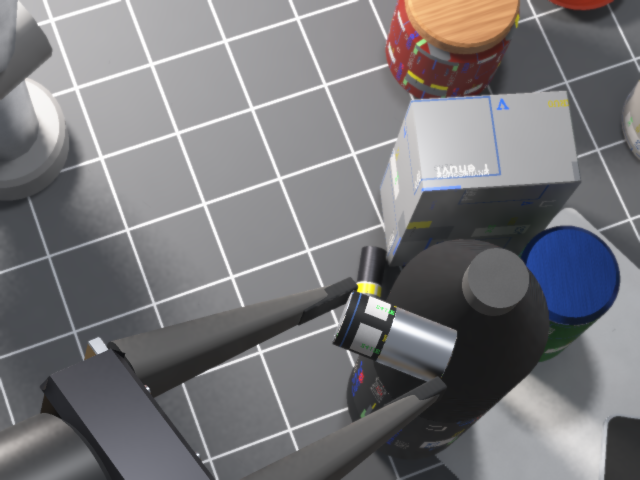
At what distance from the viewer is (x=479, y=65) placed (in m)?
0.952

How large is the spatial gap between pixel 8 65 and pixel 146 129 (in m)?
0.193

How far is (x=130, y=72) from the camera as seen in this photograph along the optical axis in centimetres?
100.7

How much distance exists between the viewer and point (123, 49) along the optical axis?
1.012m

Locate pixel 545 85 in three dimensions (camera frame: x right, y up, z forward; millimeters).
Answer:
(172, 118, 1030)

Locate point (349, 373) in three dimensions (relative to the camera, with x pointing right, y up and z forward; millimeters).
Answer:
(21, -94, 952)

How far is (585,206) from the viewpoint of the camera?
100.3 centimetres

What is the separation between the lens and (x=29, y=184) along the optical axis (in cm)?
94.8

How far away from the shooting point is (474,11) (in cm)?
93.2

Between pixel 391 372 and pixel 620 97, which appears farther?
pixel 620 97

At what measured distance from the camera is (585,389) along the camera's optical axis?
959 mm

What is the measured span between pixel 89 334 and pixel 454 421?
292 millimetres

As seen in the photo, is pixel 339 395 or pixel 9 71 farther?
pixel 339 395

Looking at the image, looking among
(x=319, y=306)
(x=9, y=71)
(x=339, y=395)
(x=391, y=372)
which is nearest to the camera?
(x=319, y=306)

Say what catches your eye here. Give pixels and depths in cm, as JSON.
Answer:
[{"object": "box", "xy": [478, 171], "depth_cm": 82.6}, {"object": "bottle", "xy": [481, 348], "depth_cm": 68.5}]

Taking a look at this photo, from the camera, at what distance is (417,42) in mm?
943

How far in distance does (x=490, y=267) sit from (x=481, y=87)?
376 millimetres

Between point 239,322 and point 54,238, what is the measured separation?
426 millimetres
